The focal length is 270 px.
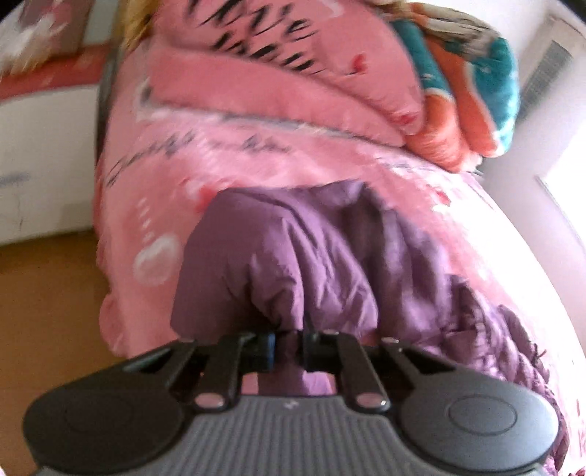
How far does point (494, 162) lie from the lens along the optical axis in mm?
1812

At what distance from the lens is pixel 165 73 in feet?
0.932

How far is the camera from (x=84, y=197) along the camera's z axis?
18.91 inches

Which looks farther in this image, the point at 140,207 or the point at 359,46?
the point at 359,46

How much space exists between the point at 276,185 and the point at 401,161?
45.1 centimetres

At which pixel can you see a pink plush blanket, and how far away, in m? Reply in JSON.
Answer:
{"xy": [256, 175], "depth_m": 0.321}

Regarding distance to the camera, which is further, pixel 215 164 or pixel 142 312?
pixel 215 164

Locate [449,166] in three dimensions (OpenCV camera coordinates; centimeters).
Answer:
(53.4, -30.4, 77.2)

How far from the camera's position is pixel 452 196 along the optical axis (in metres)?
0.650

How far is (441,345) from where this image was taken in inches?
8.89

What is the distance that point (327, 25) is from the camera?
1.009ft

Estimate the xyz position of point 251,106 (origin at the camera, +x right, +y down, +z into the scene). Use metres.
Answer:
(-0.063, -0.238, 0.384)

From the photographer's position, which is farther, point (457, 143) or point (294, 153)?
point (457, 143)

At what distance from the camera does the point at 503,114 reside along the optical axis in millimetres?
490

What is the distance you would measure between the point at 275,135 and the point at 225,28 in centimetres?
20.2

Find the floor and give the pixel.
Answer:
(48, 293)

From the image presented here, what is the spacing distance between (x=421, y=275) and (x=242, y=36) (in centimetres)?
37.6

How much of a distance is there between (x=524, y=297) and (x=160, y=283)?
78.2 centimetres

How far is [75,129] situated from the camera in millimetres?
350
